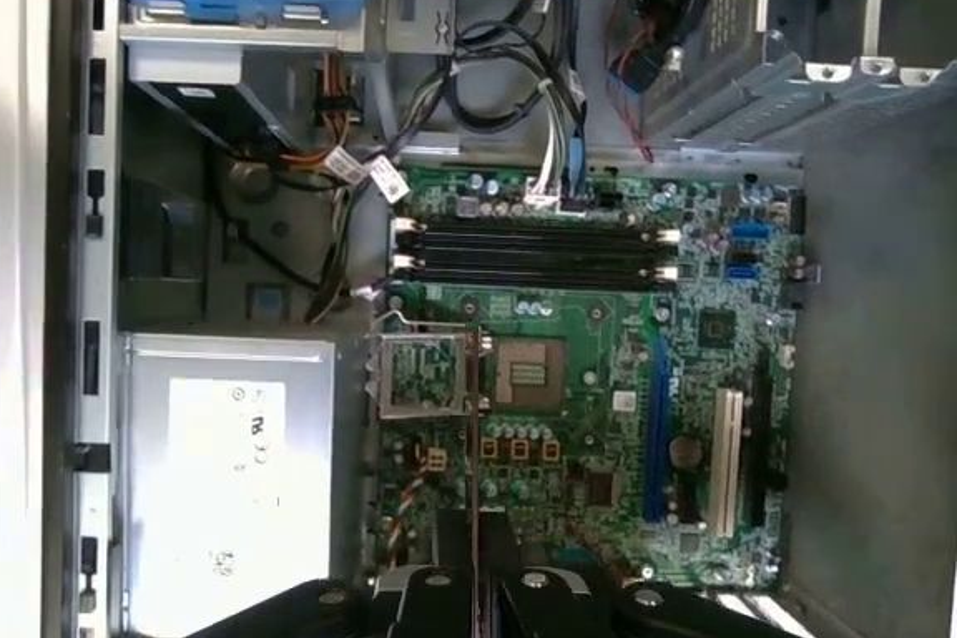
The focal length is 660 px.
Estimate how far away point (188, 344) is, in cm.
24.5
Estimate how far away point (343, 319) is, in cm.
38.9
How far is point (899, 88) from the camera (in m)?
0.260
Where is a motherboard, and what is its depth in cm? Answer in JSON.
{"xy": [582, 364], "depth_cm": 38.8}
